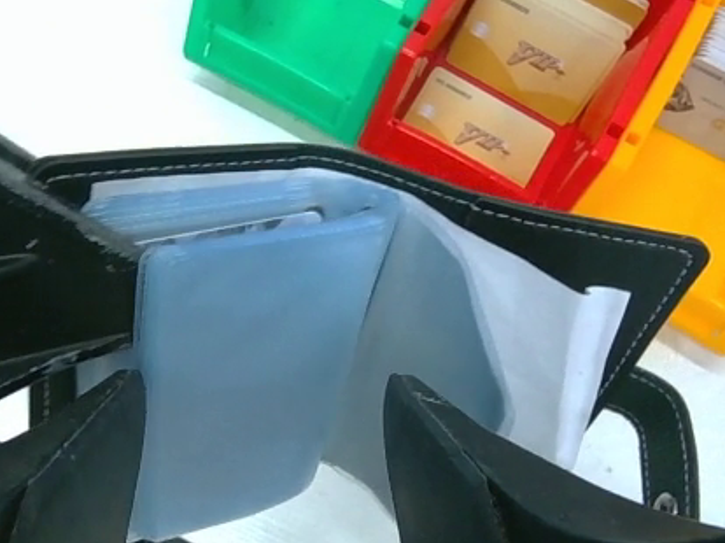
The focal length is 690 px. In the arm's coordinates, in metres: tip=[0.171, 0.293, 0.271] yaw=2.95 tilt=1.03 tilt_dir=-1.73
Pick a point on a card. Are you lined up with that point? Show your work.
Card: pixel (452, 109)
Going straight down, the gripper lands at: (265, 386)
Gap right in the picture ≈ 0.097 m
Gap up in the picture ≈ 0.182 m
Picture right, in the arm's axes = (cos(yaw), sin(yaw)) = (cos(2.95), sin(2.95)) = (-0.982, 0.190)
Picture up, in the arm's axes = (-sin(yaw), cos(yaw)) = (-0.190, -0.982)
Move = gap right * picture right + gap up * picture up = 0.097 * (-0.982, 0.190) + 0.182 * (-0.190, -0.982) = (-0.130, -0.160) m
Target = tip + move = (0.171, 0.293) + (-0.130, -0.160) = (0.041, 0.133) m
Distance to move = sqrt((-0.130)^2 + (-0.160)^2) = 0.206 m
Lined up (within 0.02 m)? 0.206 >= 0.02, so no
